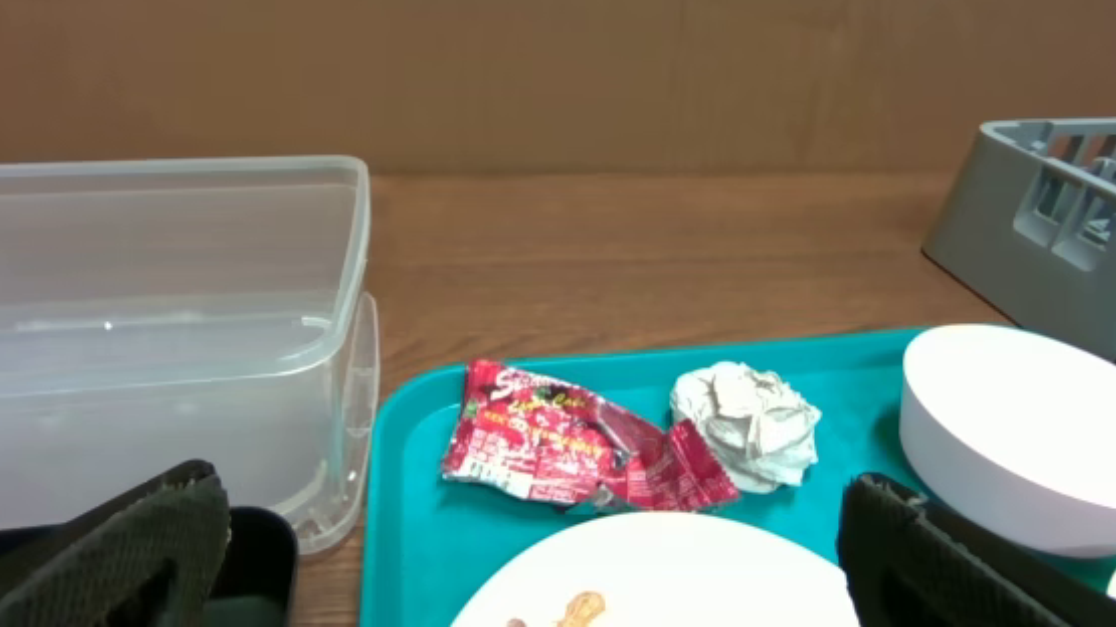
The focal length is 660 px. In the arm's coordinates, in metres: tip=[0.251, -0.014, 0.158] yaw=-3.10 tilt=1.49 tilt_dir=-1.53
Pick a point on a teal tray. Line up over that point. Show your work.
Teal tray: pixel (449, 529)
Going straight down, the gripper lands: below the picture
Offset right in the picture ≈ -0.030 m
Offset up in the picture ≈ 0.120 m
Picture right, in the arm's axes = (cos(yaw), sin(yaw)) = (cos(-3.10), sin(-3.10)) = (-0.999, -0.042)
Picture up, in the arm's axes = (-sin(yaw), cos(yaw)) = (0.042, -0.999)
Move = offset right × picture right + offset up × picture up = -0.030 × (-0.999, -0.042) + 0.120 × (0.042, -0.999) = (0.035, -0.119) m
Target = tip + move = (0.251, -0.014) + (0.035, -0.119) = (0.286, -0.133) m
Length of the move = √(0.035² + (-0.119)²) = 0.124 m
Lined up before the move (within 0.02 m)? 0.124 ≥ 0.02, so no
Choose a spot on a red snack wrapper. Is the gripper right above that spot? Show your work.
Red snack wrapper: pixel (553, 445)
Going straight down, the gripper lands: below the picture
Offset right in the picture ≈ 0.014 m
Offset up in the picture ≈ 0.155 m
Picture right, in the arm's axes = (cos(yaw), sin(yaw)) = (cos(-3.10), sin(-3.10)) = (-0.999, -0.042)
Picture up, in the arm's axes = (-sin(yaw), cos(yaw)) = (0.042, -0.999)
Move = offset right × picture right + offset up × picture up = 0.014 × (-0.999, -0.042) + 0.155 × (0.042, -0.999) = (-0.007, -0.155) m
Target = tip + move = (0.251, -0.014) + (-0.007, -0.155) = (0.244, -0.169) m
Length of the move = √((-0.007)² + (-0.155)²) = 0.155 m
Lined up (within 0.02 m)? 0.155 ≥ 0.02, so no
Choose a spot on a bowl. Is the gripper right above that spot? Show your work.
Bowl: pixel (1036, 427)
Going straight down, the gripper lands: below the picture
Offset right in the picture ≈ 0.224 m
Offset up in the picture ≈ 0.145 m
Picture right, in the arm's axes = (cos(yaw), sin(yaw)) = (cos(-3.10), sin(-3.10)) = (-0.999, -0.042)
Picture up, in the arm's axes = (-sin(yaw), cos(yaw)) = (0.042, -0.999)
Move = offset right × picture right + offset up × picture up = 0.224 × (-0.999, -0.042) + 0.145 × (0.042, -0.999) = (-0.218, -0.154) m
Target = tip + move = (0.251, -0.014) + (-0.218, -0.154) = (0.033, -0.168) m
Length of the move = √((-0.218)² + (-0.154)²) = 0.267 m
Lined up (within 0.02 m)? 0.267 ≥ 0.02, so no
